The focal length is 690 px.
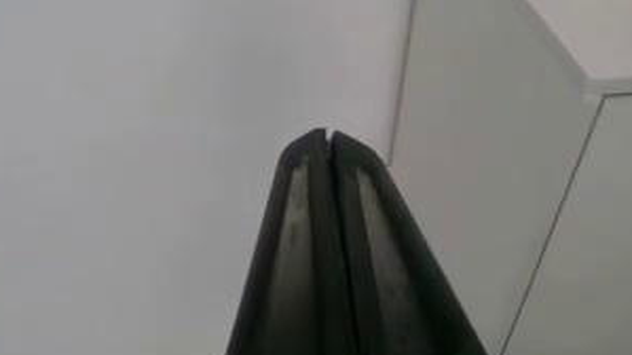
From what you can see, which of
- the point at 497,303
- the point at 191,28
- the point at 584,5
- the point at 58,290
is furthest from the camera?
the point at 58,290

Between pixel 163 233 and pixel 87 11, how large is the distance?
0.715 ft

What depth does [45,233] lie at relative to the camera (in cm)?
59.3

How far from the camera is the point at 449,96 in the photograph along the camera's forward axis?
45.1cm

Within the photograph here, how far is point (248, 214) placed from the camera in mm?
619

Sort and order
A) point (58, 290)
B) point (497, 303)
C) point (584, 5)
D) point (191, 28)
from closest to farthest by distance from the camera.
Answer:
point (584, 5)
point (497, 303)
point (191, 28)
point (58, 290)

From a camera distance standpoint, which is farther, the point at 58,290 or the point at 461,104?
the point at 58,290

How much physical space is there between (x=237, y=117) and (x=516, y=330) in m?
0.271

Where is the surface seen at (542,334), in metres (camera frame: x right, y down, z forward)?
(0.129, 0.091, 0.407)

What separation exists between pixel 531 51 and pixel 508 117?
0.146ft

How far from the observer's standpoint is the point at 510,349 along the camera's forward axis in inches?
16.10

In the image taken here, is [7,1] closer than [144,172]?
Yes

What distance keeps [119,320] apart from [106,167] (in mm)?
191

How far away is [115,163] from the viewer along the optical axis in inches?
22.09

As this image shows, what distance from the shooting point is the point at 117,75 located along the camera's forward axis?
0.514m

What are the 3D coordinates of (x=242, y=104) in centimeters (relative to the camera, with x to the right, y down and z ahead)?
(-6.0, -5.8, 54.8)

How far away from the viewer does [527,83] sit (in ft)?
1.123

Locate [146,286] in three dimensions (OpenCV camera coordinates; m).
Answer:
(-0.163, 0.104, 0.655)

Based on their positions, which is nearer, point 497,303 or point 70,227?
point 497,303

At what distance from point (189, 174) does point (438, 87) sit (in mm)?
228

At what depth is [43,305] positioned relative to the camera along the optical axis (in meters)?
0.647

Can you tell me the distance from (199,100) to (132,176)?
9.2cm

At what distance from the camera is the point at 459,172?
1.466ft
